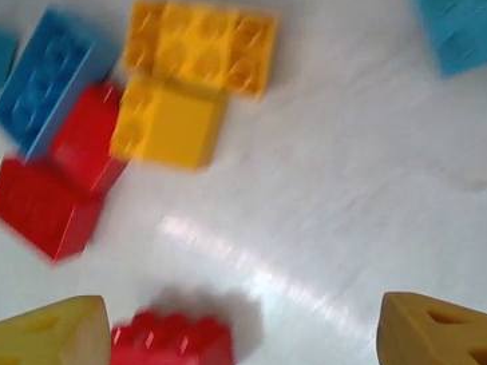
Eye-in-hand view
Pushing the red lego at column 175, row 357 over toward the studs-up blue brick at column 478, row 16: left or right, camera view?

right

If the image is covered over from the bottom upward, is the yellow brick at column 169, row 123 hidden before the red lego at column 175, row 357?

no

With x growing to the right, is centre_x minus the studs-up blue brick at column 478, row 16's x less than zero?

yes

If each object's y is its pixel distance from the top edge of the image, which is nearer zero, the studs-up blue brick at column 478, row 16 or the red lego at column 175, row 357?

the studs-up blue brick

